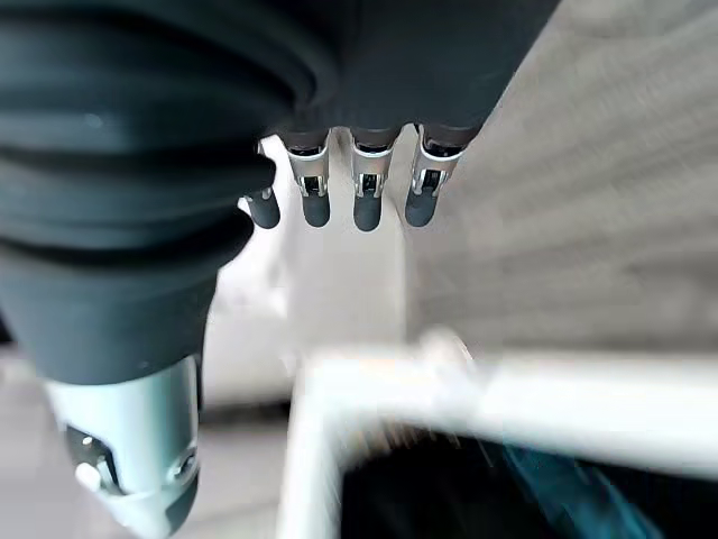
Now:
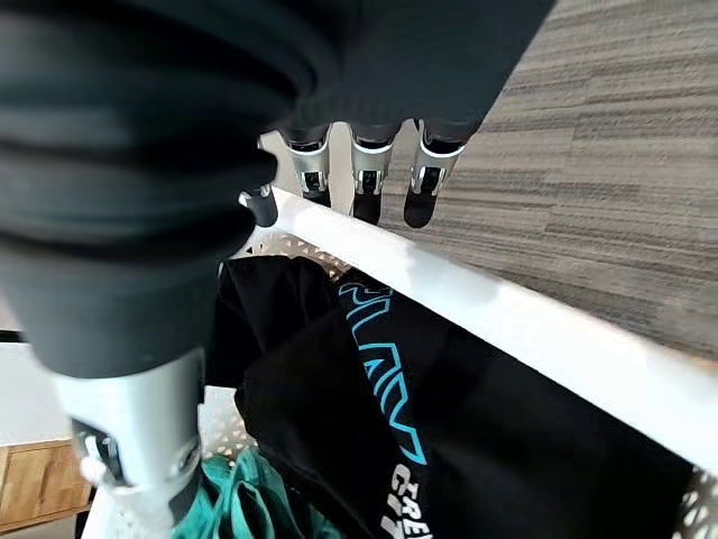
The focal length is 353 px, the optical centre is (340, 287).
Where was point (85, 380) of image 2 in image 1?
on the gripper
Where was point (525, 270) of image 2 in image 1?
[644, 337]
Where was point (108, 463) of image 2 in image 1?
on the gripper
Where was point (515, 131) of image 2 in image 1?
[565, 205]
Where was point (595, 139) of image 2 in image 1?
[657, 189]
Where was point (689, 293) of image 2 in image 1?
out of view
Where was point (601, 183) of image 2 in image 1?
[687, 227]
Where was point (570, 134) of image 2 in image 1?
[626, 192]
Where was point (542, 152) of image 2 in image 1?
[604, 215]
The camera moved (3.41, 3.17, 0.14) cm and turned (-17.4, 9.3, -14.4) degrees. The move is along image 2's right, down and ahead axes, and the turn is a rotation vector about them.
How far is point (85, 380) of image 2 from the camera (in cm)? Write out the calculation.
Match in image 1: it moves with the camera, so can't triangulate
Depth ≈ 6.6 cm
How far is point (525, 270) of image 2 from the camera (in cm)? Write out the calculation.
Match in image 1: (644, 337)
Lens distortion: small
Without the rotation = (644, 337) rotated by (17.4, -9.3, 14.4) degrees = (545, 289)
Shift in x = 545 - 525 = 20 px
Pixels from centre = 545 - 340 = 205 px
Depth = (focal length · move right - pixels from centre · move ahead) / shift = (353 · 3.41 - 205 · 0.14) / 20 = (1203.73 - 28.7) / 20 = 1175.03 / 20 = 58.8 cm
